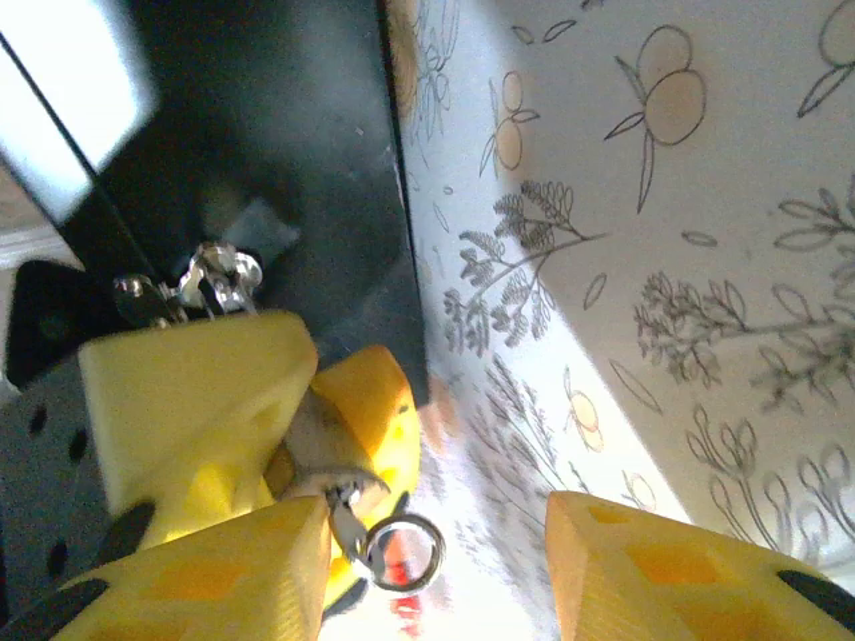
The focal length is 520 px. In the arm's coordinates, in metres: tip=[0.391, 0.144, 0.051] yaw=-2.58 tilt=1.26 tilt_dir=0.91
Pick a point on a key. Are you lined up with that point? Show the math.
Key: pixel (345, 514)
Going straight down, the gripper lands at: (626, 452)
Offset right in the picture ≈ -0.012 m
Offset up in the picture ≈ -0.009 m
Picture right, in the arm's axes = (cos(yaw), sin(yaw)) = (cos(-2.58), sin(-2.58)) = (-0.846, -0.533)
Picture up, in the arm's axes = (-sin(yaw), cos(yaw)) = (0.533, -0.846)
Move = offset right · picture right + offset up · picture up = -0.012 · (-0.846, -0.533) + (-0.009) · (0.533, -0.846) = (0.005, 0.014) m
Goal = tip + move = (0.391, 0.144) + (0.005, 0.014) = (0.396, 0.158) m
Length of the move = √(0.005² + 0.014²) = 0.015 m
Lined up (within 0.02 m)? 0.015 < 0.02, so yes
